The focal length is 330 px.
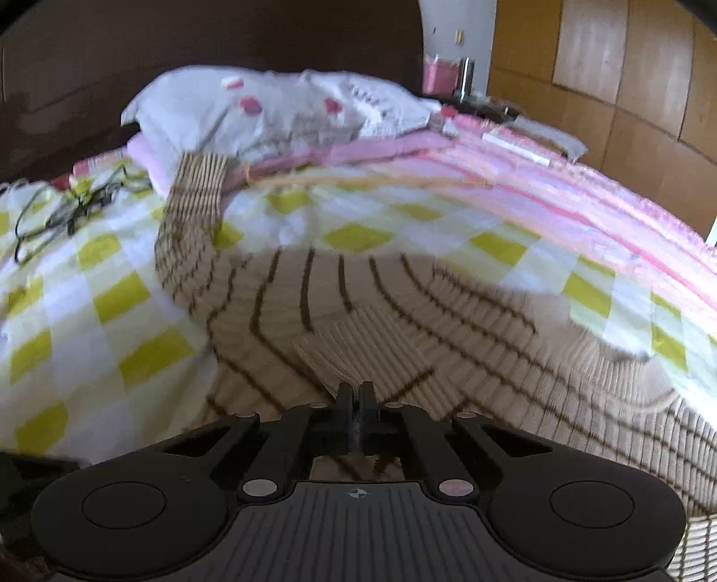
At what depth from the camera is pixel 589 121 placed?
1.368 meters

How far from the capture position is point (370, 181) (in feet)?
1.558

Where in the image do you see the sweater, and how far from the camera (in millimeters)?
(448, 336), 215 millimeters

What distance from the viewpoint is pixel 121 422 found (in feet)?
0.504

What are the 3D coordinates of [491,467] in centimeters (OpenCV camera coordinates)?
(3.0, 3.5, 6.5)

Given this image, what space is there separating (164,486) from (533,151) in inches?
41.98

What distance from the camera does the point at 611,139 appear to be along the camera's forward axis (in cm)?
132.7

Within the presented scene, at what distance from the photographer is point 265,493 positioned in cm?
5.5

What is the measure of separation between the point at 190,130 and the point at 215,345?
1.116 ft

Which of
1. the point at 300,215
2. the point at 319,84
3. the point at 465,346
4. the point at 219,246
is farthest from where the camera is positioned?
the point at 319,84

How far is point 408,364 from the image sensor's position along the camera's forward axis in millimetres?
196

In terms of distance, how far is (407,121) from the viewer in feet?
2.009

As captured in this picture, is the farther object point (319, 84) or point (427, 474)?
point (319, 84)

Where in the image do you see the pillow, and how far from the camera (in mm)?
(278, 108), 427 mm

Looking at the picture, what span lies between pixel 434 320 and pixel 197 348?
0.523ft

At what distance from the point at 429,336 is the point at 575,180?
764mm

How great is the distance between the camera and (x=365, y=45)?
85.2 cm

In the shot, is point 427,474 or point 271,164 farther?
point 271,164

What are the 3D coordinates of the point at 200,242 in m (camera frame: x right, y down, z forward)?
(-0.135, -0.057, 0.257)
